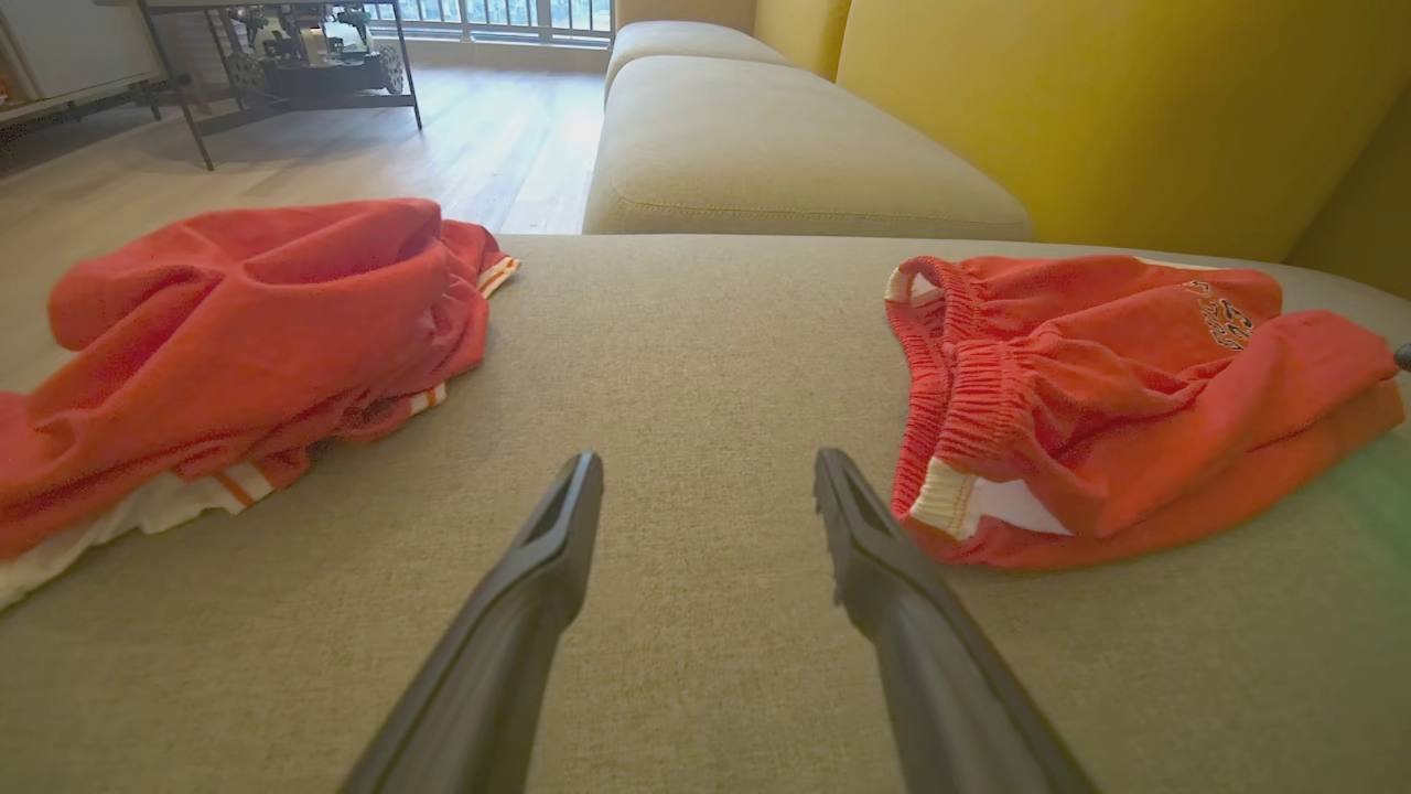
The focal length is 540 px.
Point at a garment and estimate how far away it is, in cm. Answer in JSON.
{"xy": [271, 326], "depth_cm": 16.6}
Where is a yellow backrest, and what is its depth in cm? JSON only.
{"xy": [1169, 119], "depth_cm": 55.9}
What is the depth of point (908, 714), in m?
0.07
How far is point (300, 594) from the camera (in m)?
0.17
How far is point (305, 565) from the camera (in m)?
0.18
